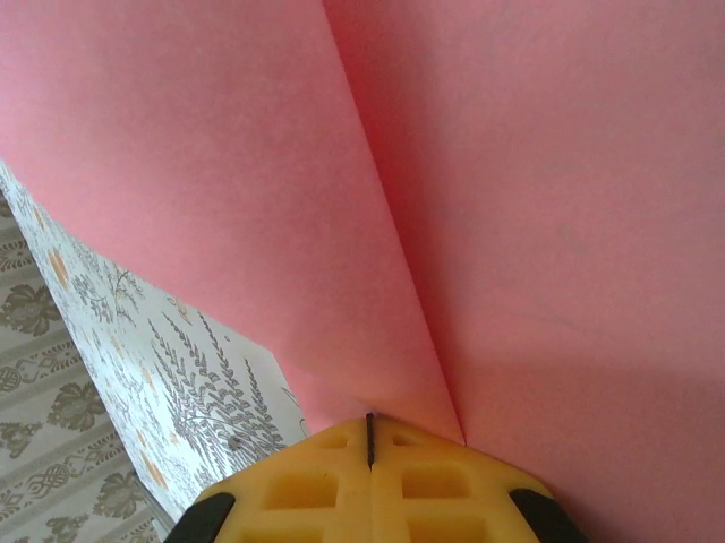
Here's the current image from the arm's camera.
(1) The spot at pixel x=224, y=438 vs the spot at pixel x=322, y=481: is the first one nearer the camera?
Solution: no
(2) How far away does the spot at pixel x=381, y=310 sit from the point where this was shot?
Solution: 2.9 in
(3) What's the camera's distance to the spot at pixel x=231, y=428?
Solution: 6.9 in
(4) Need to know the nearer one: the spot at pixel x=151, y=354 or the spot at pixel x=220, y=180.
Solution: the spot at pixel x=220, y=180
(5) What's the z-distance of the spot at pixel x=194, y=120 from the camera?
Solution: 2.6 in
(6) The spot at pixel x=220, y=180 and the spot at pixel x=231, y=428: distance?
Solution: 5.2 in
